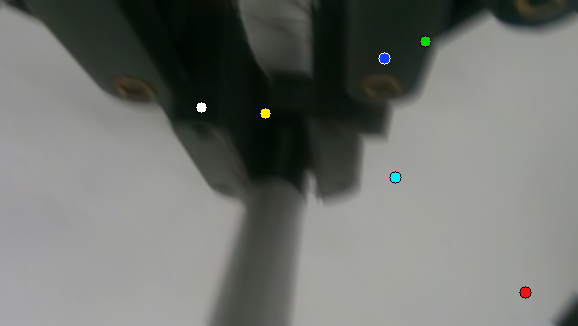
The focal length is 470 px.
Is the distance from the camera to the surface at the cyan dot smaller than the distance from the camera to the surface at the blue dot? Nope.
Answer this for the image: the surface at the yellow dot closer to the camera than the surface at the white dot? Nope.
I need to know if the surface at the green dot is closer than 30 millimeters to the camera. Nope.
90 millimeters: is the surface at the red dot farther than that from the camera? Yep.
